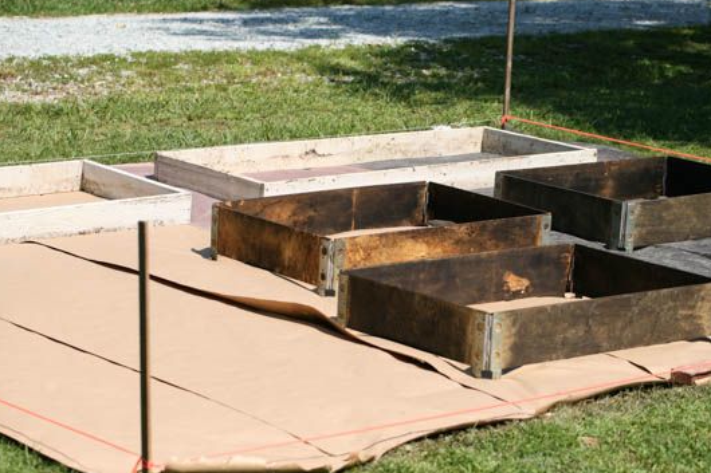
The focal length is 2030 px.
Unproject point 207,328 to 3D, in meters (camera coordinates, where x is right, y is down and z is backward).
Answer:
(-0.69, 0.43, -9.38)

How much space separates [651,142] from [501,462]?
30.2ft

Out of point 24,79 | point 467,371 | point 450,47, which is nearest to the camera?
point 467,371

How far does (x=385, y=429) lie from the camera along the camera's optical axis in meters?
7.71

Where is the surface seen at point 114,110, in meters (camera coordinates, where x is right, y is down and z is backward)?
(-1.95, -1.02, -16.41)

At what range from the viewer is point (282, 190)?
12353mm

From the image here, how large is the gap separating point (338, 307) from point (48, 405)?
1863 mm

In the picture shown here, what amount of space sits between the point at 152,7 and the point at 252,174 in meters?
10.7

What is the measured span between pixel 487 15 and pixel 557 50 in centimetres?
366

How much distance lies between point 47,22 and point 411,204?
35.9 ft

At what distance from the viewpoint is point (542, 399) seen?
822cm

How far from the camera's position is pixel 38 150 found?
14360 mm

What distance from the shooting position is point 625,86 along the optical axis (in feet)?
66.1

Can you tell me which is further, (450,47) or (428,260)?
(450,47)

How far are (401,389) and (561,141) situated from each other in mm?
8246

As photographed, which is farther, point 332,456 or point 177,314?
point 177,314

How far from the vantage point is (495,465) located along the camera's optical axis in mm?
7332

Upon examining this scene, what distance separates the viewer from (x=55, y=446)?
7.34m

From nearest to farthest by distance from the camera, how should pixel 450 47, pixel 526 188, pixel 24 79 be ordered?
pixel 526 188 → pixel 24 79 → pixel 450 47

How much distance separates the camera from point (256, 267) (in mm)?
10907

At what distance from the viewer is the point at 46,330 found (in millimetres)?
9258

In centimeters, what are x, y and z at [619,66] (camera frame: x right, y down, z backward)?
(279, -181, -2154)
